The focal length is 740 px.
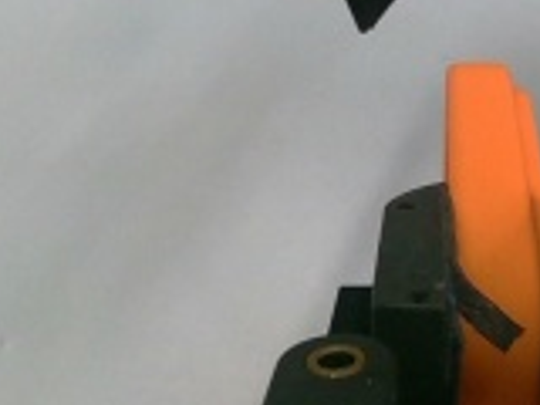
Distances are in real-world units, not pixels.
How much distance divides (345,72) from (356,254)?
0.316 ft

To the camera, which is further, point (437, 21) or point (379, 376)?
point (437, 21)

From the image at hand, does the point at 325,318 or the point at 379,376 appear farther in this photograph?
the point at 325,318

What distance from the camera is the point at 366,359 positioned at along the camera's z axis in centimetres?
7.2

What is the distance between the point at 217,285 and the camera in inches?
10.63

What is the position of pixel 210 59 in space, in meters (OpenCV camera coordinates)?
(-0.023, -0.061, 0.327)

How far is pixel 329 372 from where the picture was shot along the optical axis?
0.071 m

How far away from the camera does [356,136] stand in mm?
322

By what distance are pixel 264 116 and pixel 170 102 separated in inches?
1.49

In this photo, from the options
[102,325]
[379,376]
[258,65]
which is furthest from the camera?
[258,65]

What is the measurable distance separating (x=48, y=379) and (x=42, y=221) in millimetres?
57

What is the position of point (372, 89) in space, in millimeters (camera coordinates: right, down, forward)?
(48, -52, 340)

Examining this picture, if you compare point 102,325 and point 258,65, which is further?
point 258,65

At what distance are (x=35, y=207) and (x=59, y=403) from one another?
0.070 meters

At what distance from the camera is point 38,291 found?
255 millimetres

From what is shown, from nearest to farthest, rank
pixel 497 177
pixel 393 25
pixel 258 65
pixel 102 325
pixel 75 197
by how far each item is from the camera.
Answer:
pixel 497 177 → pixel 102 325 → pixel 75 197 → pixel 258 65 → pixel 393 25

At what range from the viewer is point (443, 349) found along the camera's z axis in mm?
74

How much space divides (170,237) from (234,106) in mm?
70

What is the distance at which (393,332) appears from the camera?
75mm

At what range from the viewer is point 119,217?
0.907 ft

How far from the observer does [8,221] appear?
26.7 centimetres

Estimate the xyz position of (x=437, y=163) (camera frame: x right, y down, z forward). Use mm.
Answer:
(75, -18, 324)
